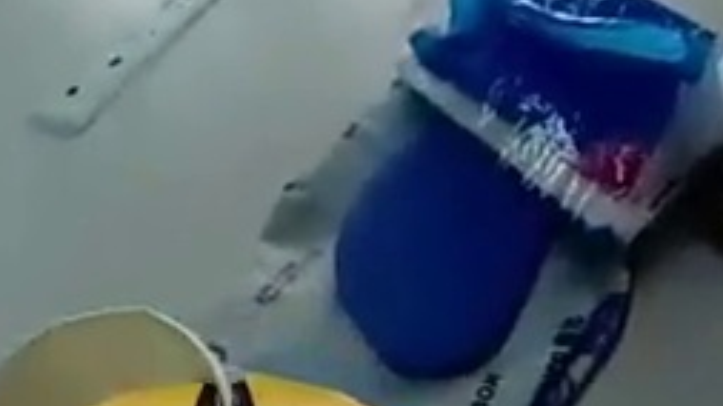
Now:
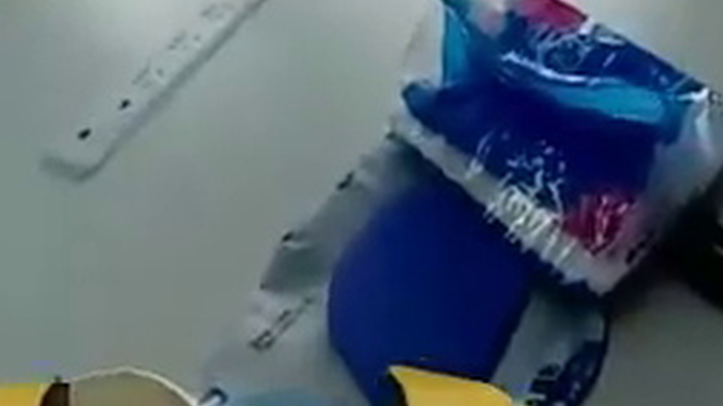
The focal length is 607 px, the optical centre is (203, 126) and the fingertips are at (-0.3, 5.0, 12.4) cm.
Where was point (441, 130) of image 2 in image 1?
[450, 76]
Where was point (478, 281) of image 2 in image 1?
[494, 230]
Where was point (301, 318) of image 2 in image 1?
[306, 271]
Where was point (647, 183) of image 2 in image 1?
[667, 129]
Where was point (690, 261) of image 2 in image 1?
[710, 217]
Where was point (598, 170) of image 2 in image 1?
[614, 118]
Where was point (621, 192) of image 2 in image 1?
[640, 141]
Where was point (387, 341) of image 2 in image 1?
[396, 296]
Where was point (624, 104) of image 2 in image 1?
[644, 43]
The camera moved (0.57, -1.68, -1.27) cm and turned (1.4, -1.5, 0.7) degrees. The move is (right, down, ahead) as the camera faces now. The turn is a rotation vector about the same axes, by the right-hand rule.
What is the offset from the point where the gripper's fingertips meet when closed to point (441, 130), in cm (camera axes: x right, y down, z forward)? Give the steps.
In image 1: (450, 76)
Lens distortion: noticeable, but triangulation still works here
With the camera's turn undone = (450, 76) rotated by (-1.4, 1.5, -0.7) degrees = (468, 87)
Parallax in y = 87 - 130 = -43 px
Pixels from centre = 87 - 126 = -39 px
Depth = (focal length * move down - pixels from centre * move ahead) / parallax = (607 * (-1.68) - (-39) * (-1.27)) / (-43) = (-1019.76 - 49.53) / (-43) = -1069.29 / (-43) = 24.9 cm
Right of the camera ≈ 10.3 cm
Down from the camera ≈ 0.2 cm
Offset = (right, down, depth) - fingertips = (10.3, 0.2, 24.9) - (-0.3, 5.0, 12.4) = (10.6, -4.8, 12.5) cm
Between the fingers? no
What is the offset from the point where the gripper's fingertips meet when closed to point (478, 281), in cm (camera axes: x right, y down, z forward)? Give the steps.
In image 1: (494, 230)
Lens distortion: noticeable, but triangulation still works here
With the camera's turn undone = (494, 230) rotated by (-1.4, 1.5, -0.7) degrees = (517, 243)
Parallax in x = 517 - 478 = 39 px
Pixels from centre = 517 - 203 = 314 px
Depth = (focal length * move right - pixels from centre * move ahead) / parallax = (607 * 0.57 - 314 * (-1.27)) / 39 = (345.99 - (-398.78)) / 39 = 744.77 / 39 = 19.1 cm
Right of the camera ≈ 9.6 cm
Down from the camera ≈ 5.4 cm
Offset = (right, down, depth) - fingertips = (9.6, 5.4, 19.1) - (-0.3, 5.0, 12.4) = (9.9, 0.4, 6.7) cm
Between the fingers? no
